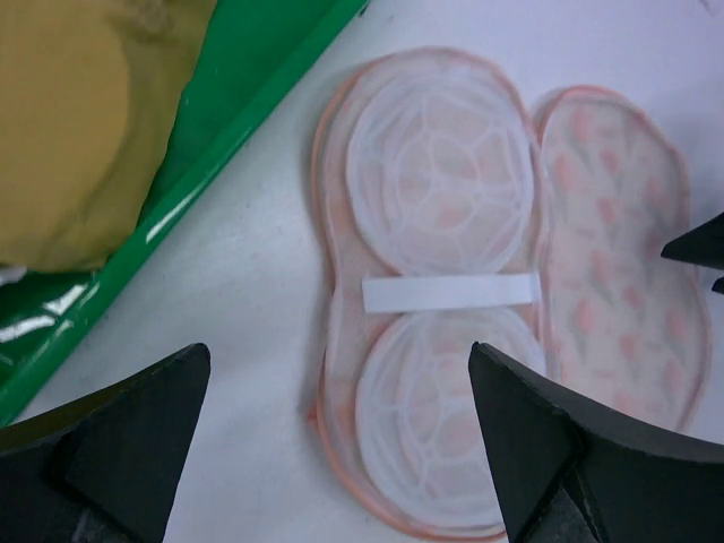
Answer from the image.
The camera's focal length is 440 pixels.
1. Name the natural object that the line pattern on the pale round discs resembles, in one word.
Web
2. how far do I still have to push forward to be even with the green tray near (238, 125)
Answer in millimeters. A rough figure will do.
114 mm
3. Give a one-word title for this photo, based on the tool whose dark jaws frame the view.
Gripper
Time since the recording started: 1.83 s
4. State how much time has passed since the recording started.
1.83 s have passed since the recording started.
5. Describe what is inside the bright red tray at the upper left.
The tray at the upper left is green, not red, and it holds a yellowish-brown object.
